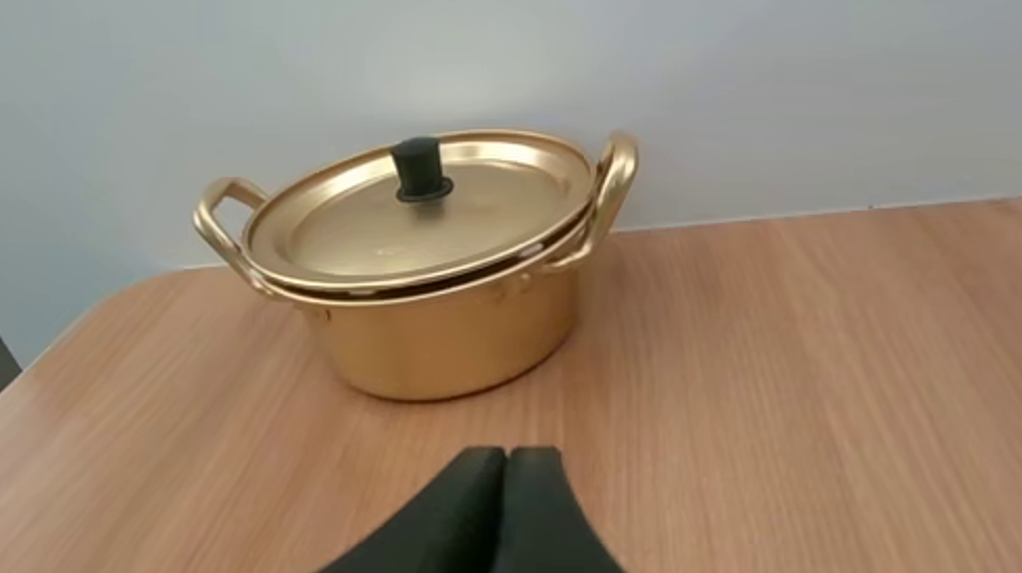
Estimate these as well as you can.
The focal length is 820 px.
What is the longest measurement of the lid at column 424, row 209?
About 15.7 centimetres
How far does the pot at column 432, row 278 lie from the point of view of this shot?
About 32.0 centimetres
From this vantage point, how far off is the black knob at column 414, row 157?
About 35.9 centimetres
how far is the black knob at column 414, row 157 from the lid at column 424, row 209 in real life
About 2.4 centimetres
